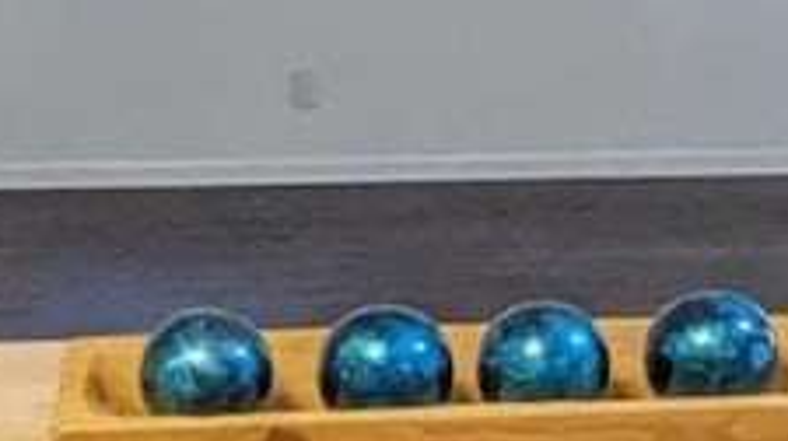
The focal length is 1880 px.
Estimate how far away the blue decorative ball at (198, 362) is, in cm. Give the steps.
Opposite edges: (139, 363), (273, 362)
True size ≈ 9.5 cm
Size in pixels = √((273 - 139)² + (363 - 362)²) = 134 px
Depth = focal length · true size / size in pixels = 1880 · 9.5 / 134 = 133.3 cm
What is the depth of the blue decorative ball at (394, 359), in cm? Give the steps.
Opposite edges: (319, 364), (454, 364)
True size ≈ 9.7 cm
Size in pixels = 454 - 319 = 135 px
Depth = focal length · true size / size in pixels = 1880 · 9.7 / 135 = 135.1 cm
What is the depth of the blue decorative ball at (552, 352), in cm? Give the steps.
Opposite edges: (478, 352), (609, 352)
True size ≈ 9.6 cm
Size in pixels = 609 - 478 = 131 px
Depth = focal length · true size / size in pixels = 1880 · 9.6 / 131 = 137.8 cm
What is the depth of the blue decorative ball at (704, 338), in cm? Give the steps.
Opposite edges: (645, 345), (779, 345)
True size ≈ 9.9 cm
Size in pixels = 779 - 645 = 134 px
Depth = focal length · true size / size in pixels = 1880 · 9.9 / 134 = 138.9 cm
